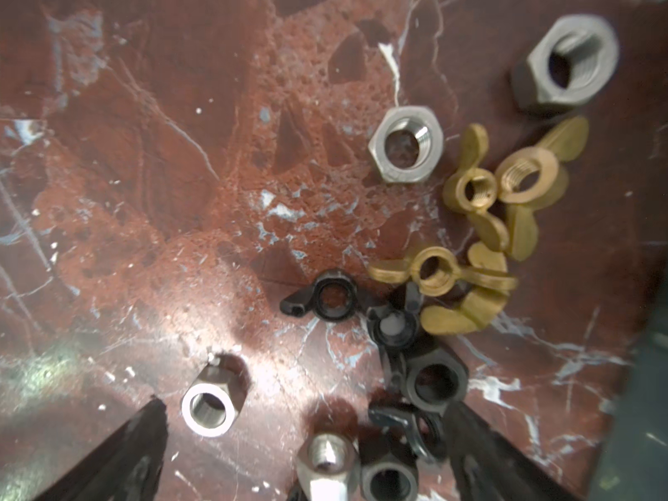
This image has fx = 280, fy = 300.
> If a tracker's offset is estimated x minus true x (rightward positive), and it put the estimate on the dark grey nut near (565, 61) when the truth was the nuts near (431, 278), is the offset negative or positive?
positive
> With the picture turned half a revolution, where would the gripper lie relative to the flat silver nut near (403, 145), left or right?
right
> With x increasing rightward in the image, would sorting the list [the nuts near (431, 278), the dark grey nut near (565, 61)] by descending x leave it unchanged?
no
